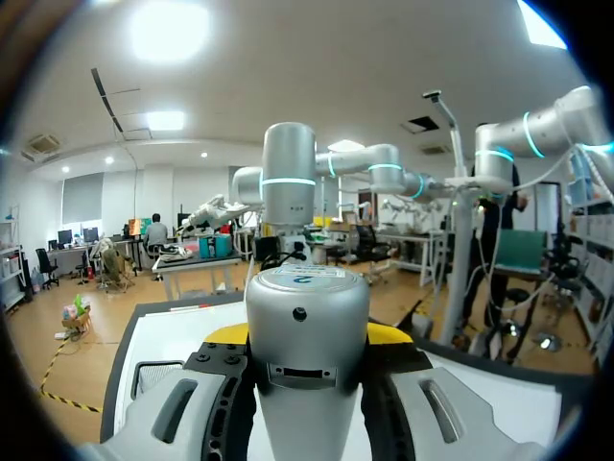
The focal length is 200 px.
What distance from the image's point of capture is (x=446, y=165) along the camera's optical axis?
3.74 m

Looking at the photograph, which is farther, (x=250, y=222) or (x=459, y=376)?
(x=250, y=222)

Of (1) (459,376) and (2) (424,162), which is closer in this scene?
(1) (459,376)

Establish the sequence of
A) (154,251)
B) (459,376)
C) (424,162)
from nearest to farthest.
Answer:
1. (459,376)
2. (154,251)
3. (424,162)

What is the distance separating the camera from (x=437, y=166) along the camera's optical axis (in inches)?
155.47

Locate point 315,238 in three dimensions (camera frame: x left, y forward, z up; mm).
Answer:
(-42, 2741, -12)

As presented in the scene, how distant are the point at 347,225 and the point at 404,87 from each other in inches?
121.93

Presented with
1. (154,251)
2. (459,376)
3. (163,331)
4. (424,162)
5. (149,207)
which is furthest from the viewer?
(424,162)

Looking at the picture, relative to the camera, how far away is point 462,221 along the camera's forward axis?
79.2 centimetres

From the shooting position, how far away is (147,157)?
3002 millimetres

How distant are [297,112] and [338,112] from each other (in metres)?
0.61

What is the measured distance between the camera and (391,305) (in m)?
2.18

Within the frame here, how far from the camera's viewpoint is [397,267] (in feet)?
12.35

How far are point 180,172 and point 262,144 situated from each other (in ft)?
6.91

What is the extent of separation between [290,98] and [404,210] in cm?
269.5

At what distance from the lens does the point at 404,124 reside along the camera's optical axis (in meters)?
2.77

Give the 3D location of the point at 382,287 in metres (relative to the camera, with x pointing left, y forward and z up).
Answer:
(-1.033, 2.809, -0.733)

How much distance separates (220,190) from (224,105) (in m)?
2.63

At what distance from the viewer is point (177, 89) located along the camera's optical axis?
1544 mm

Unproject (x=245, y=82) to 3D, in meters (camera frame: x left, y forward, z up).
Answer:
(0.783, 1.767, 1.822)

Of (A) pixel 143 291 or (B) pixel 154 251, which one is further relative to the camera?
(B) pixel 154 251

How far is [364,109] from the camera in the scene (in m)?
2.48

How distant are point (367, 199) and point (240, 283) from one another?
164.62 inches
